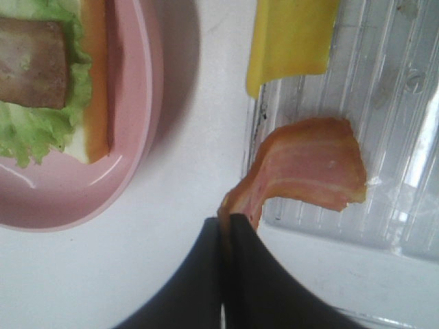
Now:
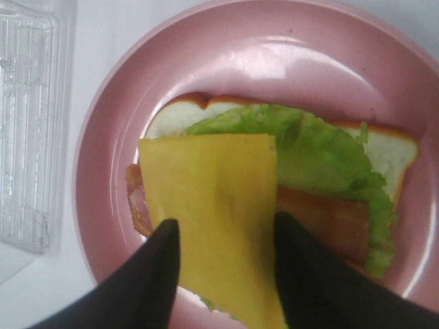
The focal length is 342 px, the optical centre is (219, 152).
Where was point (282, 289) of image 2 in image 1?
on the gripper
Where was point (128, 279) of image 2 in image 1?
on the gripper
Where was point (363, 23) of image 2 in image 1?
out of view
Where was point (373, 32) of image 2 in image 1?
out of view
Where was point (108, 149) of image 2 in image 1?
out of view
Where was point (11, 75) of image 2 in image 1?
out of view
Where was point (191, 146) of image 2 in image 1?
out of view
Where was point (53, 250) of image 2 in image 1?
out of view
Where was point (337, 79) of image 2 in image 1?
out of view
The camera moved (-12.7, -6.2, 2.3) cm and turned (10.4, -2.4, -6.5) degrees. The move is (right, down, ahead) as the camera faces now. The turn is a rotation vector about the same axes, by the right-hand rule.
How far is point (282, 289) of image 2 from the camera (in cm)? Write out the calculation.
Match in image 1: it moves with the camera, so can't triangulate
Depth: about 10.8 cm
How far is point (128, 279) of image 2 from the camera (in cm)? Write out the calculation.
Match in image 1: it moves with the camera, so can't triangulate
Depth: about 8.0 cm
